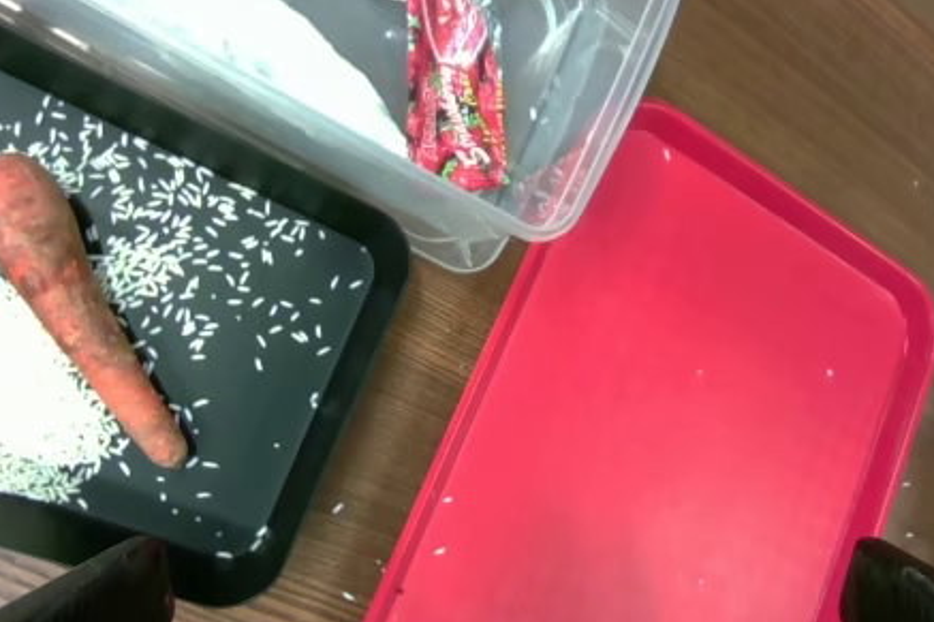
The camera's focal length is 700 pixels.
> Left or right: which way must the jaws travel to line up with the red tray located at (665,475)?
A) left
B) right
B
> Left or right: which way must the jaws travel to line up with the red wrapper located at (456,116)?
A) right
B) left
B
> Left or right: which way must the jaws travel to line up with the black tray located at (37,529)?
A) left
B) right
A
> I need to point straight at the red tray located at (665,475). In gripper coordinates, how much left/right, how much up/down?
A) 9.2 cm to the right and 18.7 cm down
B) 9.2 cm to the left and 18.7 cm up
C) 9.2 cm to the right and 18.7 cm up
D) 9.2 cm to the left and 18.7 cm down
A
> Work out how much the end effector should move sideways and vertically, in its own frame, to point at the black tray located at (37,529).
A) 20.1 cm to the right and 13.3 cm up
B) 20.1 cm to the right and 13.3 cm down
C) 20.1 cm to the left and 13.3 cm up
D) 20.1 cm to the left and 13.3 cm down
D
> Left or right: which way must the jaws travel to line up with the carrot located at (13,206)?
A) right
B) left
B
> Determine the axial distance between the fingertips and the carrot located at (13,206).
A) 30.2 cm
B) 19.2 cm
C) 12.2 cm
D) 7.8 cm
B
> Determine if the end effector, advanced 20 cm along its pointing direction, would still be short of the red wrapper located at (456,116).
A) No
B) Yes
B
